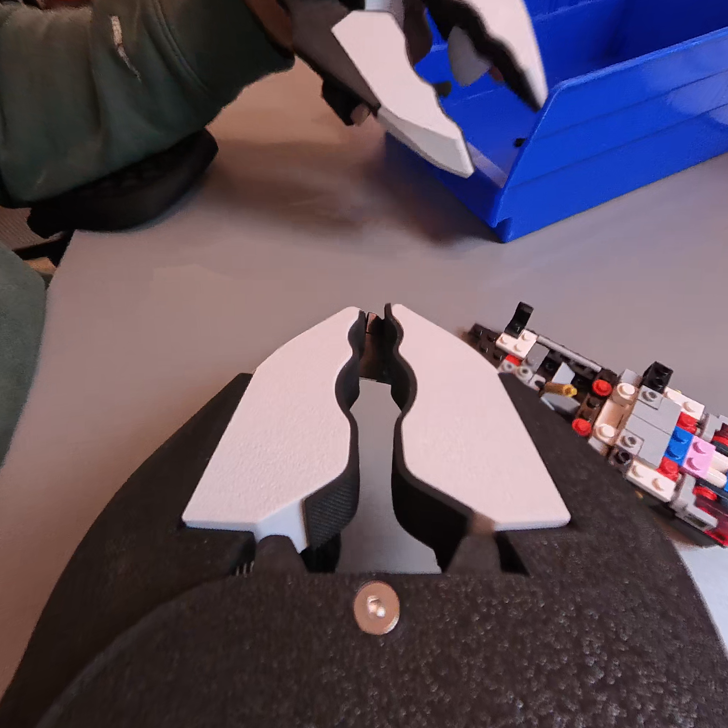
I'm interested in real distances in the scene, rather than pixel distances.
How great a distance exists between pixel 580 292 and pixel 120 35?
0.34 meters

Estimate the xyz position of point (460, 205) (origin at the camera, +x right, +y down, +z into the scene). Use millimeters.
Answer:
(72, -119, 280)

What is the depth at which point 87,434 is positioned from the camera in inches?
8.44

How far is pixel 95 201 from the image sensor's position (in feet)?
0.97

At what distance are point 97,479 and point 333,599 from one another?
0.20 m

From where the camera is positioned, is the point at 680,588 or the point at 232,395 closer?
the point at 680,588

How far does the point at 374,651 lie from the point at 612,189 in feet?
1.00

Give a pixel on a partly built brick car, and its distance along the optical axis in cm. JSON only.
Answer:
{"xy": [641, 424], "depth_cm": 15.9}

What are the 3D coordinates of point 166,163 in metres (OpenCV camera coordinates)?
(-0.158, -0.162, 0.306)

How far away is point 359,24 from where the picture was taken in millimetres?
168

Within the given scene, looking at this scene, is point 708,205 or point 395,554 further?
point 708,205

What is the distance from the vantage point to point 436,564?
16.4 cm

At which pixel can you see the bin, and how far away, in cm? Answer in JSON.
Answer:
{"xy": [665, 113], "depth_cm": 20.5}

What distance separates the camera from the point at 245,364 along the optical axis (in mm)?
226

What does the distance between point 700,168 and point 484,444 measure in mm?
340

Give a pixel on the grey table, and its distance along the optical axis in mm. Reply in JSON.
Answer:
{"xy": [214, 323], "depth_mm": 246}

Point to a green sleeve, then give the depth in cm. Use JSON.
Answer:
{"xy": [64, 73], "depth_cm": 25.2}

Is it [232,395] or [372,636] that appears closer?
[372,636]

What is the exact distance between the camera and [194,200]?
31.8cm

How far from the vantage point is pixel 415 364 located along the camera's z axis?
0.10 m

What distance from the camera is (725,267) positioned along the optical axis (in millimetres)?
224
